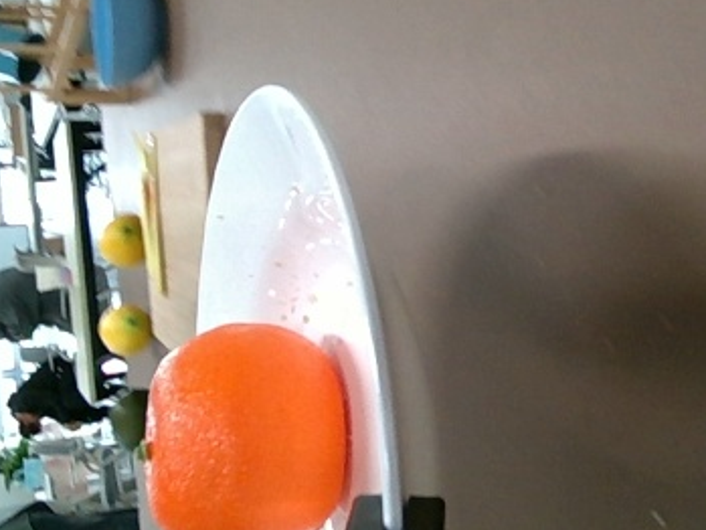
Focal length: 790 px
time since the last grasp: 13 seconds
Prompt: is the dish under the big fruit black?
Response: no, it's white

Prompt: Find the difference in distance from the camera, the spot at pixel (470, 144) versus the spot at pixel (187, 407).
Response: 9.6 centimeters behind.

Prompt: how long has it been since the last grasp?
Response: 13 seconds

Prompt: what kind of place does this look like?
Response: it looks like a tabletop in a busy indoor workspace with people in the background.

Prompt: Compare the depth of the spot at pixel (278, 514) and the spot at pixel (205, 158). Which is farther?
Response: The more distant is the spot at pixel (205, 158).

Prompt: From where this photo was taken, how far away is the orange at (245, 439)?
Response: 20.8 centimeters or so.

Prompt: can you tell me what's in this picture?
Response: a sideways view of a bright orange fruit on a white plate, with two yellow-orange fruits, a wooden board and a blue object further back on the table.

